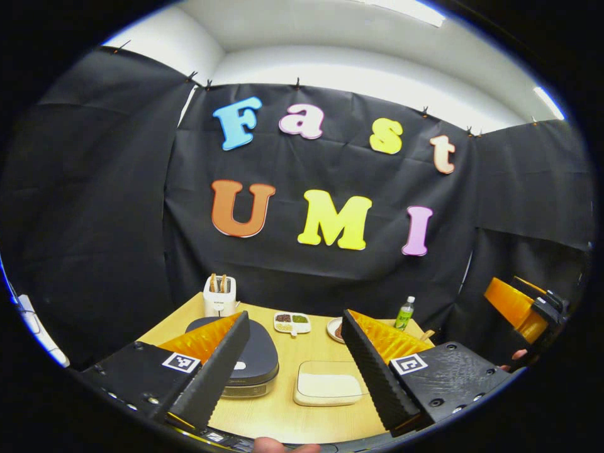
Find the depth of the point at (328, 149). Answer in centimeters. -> approx. 89.4 centimeters
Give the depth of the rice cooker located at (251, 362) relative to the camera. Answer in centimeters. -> approx. 30.2 centimeters
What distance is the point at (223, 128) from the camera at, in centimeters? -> approx. 87.4 centimeters
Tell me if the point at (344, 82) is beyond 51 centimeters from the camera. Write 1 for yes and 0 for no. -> 1
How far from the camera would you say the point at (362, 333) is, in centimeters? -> approx. 10.4 centimeters
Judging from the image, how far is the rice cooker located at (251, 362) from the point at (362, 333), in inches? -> approx. 13.1 inches
